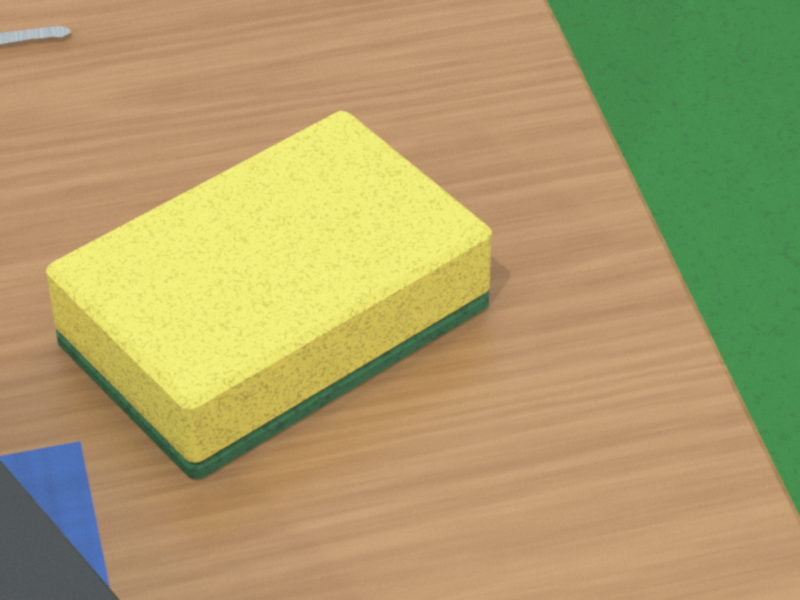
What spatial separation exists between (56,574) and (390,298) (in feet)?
0.446

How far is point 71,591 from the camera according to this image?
529 millimetres

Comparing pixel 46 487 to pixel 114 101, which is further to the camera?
pixel 114 101

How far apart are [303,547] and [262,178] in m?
0.113

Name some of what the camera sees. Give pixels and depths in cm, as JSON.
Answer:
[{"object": "sponge", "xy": [269, 291], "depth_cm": 62.2}]

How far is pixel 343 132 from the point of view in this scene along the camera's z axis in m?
0.668

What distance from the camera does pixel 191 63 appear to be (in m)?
0.738

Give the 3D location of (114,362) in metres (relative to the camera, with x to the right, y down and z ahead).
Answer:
(-0.077, 0.017, 0.620)

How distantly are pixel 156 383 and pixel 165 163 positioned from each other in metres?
0.121

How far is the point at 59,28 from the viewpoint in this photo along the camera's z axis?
0.747 metres

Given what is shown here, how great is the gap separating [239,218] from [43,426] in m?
0.079

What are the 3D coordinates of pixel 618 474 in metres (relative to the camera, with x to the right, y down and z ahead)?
(0.058, 0.047, 0.618)

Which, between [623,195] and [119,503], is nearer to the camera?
[119,503]

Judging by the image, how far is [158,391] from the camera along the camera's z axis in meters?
0.604

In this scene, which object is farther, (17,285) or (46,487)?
(17,285)

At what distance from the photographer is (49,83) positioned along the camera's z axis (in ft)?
2.400

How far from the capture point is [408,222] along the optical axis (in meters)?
0.641

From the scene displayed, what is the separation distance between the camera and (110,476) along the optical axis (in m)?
0.617
